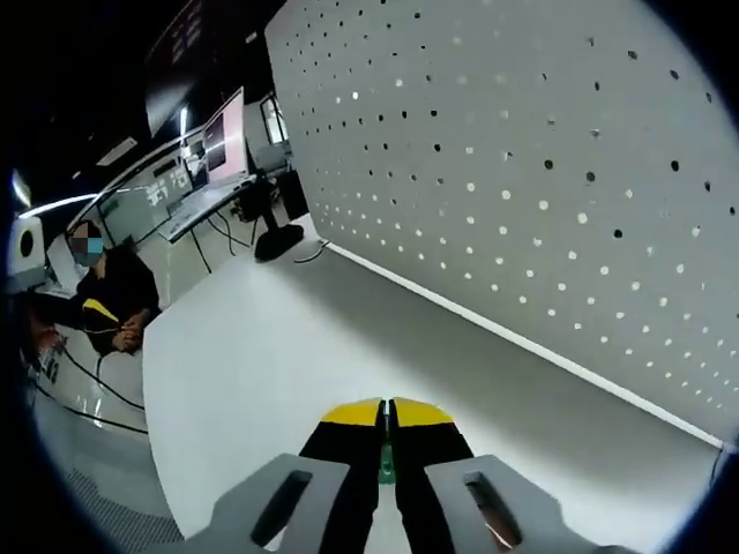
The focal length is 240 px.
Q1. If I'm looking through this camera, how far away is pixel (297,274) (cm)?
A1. 34.1 cm

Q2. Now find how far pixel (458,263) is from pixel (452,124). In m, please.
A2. 0.114 m

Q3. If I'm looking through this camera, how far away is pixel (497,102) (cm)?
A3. 9.9 cm

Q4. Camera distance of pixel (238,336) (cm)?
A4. 26.0 cm

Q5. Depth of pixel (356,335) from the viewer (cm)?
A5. 23.7 cm

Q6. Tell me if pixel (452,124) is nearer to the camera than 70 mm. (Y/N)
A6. N

